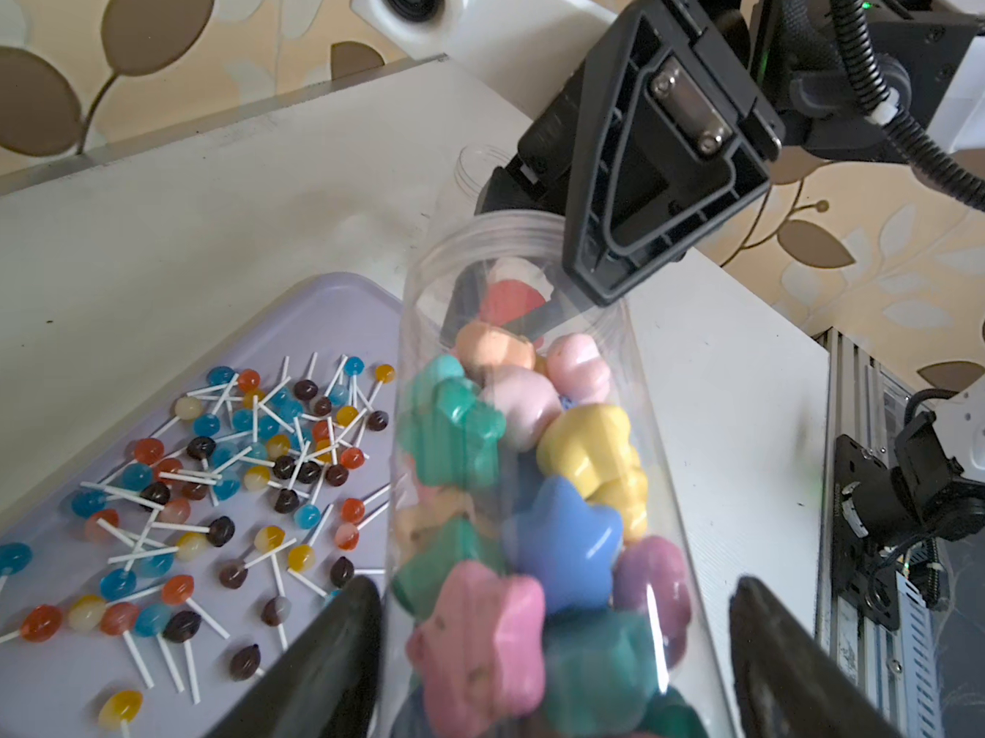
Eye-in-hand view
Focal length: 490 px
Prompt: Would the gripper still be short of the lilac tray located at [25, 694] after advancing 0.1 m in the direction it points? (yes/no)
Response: No

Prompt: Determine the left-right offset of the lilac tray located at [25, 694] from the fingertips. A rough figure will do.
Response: About 10 in left, I think.

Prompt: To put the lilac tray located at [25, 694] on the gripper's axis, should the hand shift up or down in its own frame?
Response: Move the gripper down.

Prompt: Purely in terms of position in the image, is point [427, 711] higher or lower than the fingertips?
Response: In the image, point [427, 711] appears lower than the fingertips.

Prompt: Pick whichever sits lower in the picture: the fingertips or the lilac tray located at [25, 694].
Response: In the picture, the lilac tray located at [25, 694] appears lower than the fingertips.

